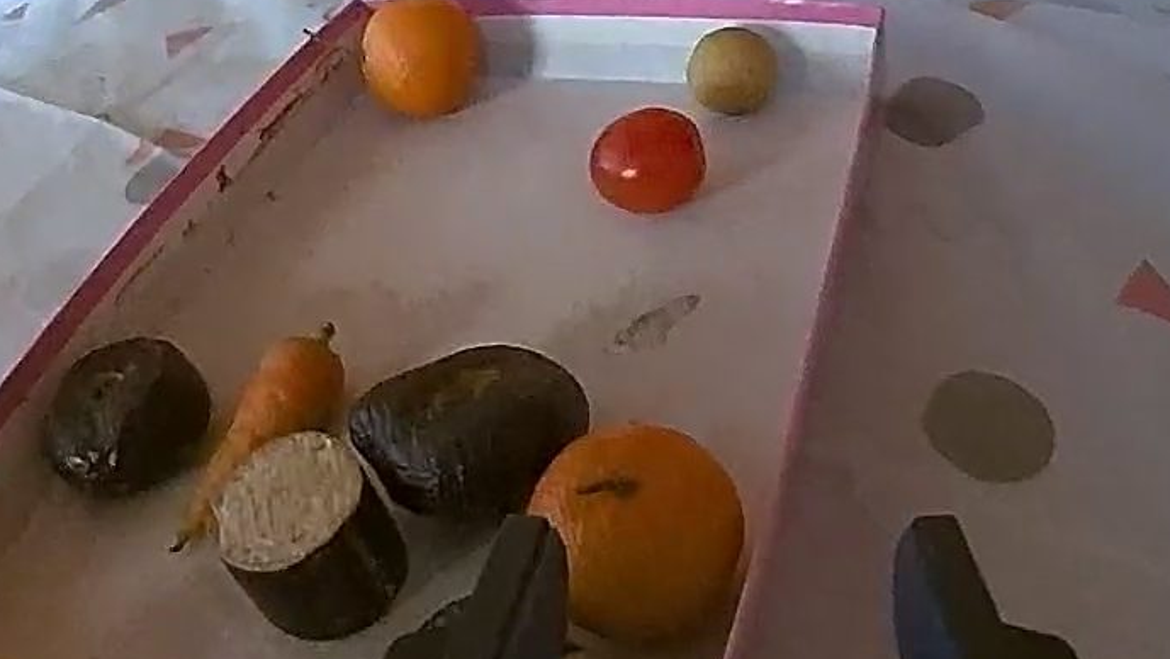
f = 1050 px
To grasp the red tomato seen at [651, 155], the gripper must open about 1.2 inches.
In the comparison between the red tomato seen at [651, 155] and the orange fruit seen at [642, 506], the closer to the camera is the orange fruit.
